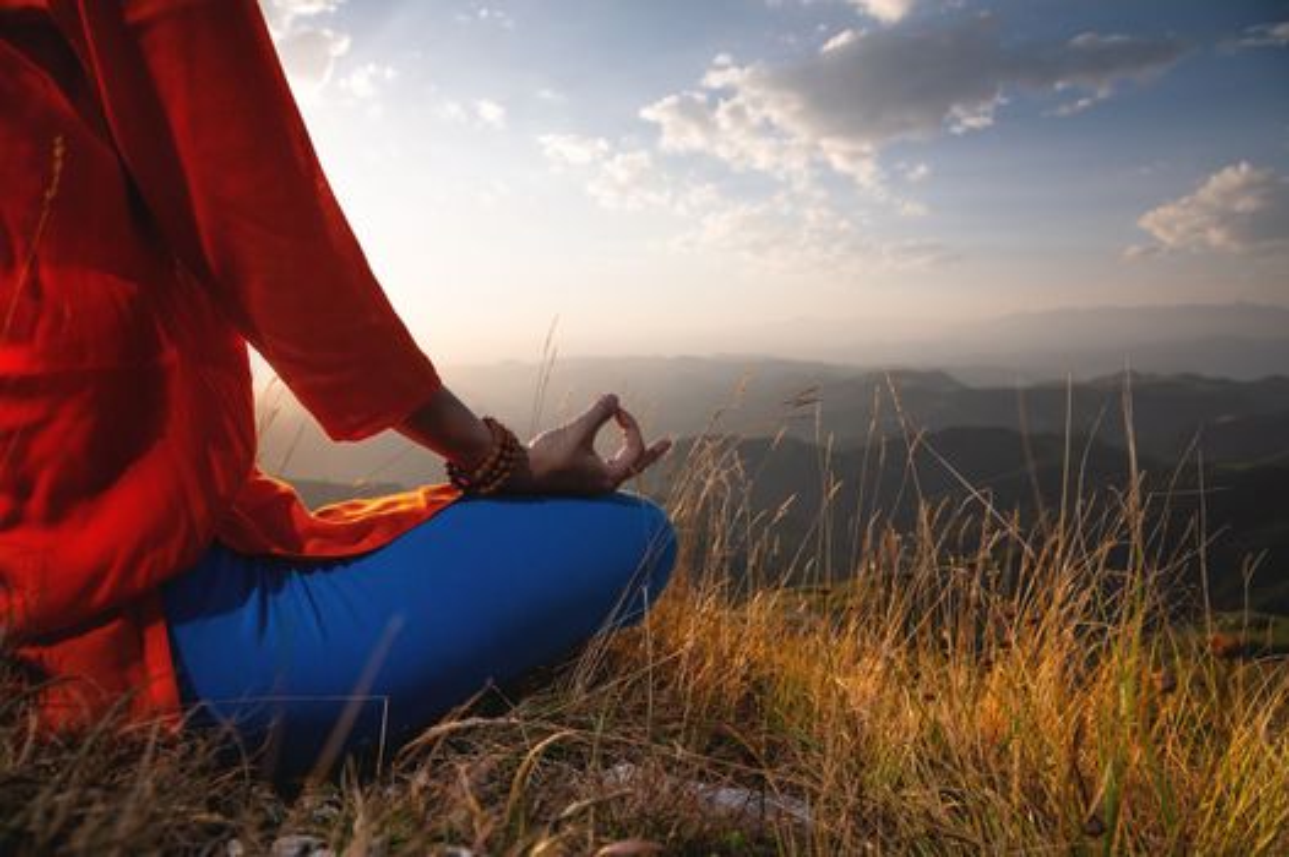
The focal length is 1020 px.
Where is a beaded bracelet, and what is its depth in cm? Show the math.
Location: (491, 464)
Edges: (464, 490), (515, 437)
Size in the image = √((515 - 464)² + (490 - 437)²) = 74 px
Physical size ≈ 7.0 cm
Depth = focal length × physical size / size in the image = 1020 × 7.0 / 74 = 96.5 cm
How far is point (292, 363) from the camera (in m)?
0.817
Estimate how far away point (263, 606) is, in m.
0.835
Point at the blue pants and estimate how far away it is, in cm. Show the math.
Location: (408, 618)
Edges: (182, 681), (672, 544)
Size in the image = √((672 - 182)² + (681 - 544)²) = 509 px
Physical size ≈ 43.3 cm
Depth = focal length × physical size / size in the image = 1020 × 43.3 / 509 = 86.8 cm
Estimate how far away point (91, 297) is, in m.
0.740
